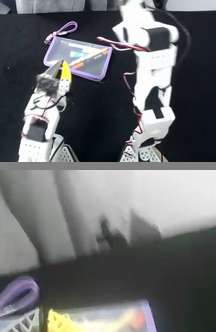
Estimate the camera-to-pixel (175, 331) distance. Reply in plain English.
Around 35.2 centimetres.
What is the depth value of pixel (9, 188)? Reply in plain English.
47.1 centimetres from the camera.
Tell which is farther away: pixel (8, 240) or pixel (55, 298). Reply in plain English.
pixel (8, 240)
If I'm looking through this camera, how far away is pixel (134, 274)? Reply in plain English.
Around 45.9 centimetres.
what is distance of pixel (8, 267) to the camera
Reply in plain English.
Close to 49.1 centimetres.
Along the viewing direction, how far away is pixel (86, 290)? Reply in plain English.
Roughly 42.8 centimetres from the viewpoint.
